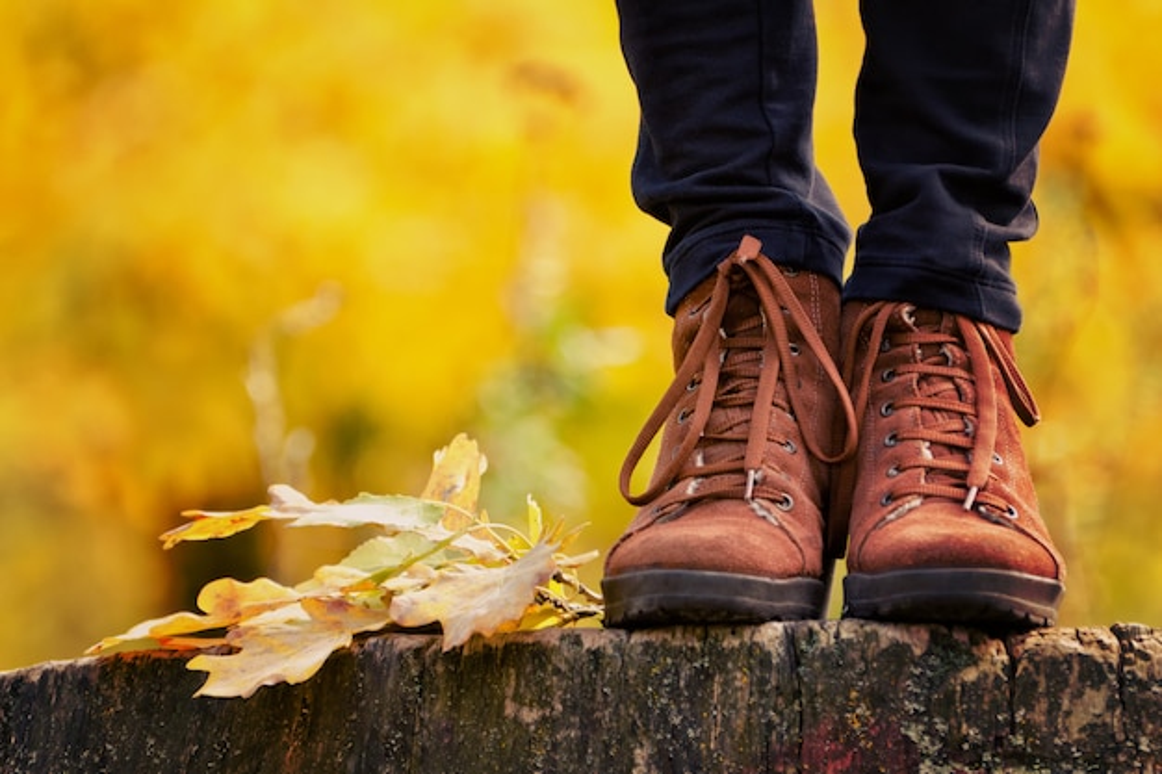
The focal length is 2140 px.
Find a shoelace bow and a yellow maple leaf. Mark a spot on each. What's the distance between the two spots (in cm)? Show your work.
Shoelace bow: at (754, 374), depth ≈ 103.7 cm
Yellow maple leaf: at (284, 646), depth ≈ 97.9 cm
Difference across the image ≈ 25.3 cm
Depth difference = 103.7 - 97.9 = 5.8 cm
Total distance = √(difference across the image² + depth difference²) = √(25.3² + 5.8²) = 26.0 cm
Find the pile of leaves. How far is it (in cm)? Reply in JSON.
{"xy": [374, 581], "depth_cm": 100.7}
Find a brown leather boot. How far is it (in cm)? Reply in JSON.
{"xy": [735, 457], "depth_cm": 100.9}
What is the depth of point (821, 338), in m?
1.05
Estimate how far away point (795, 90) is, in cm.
105.4
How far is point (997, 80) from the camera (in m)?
1.01
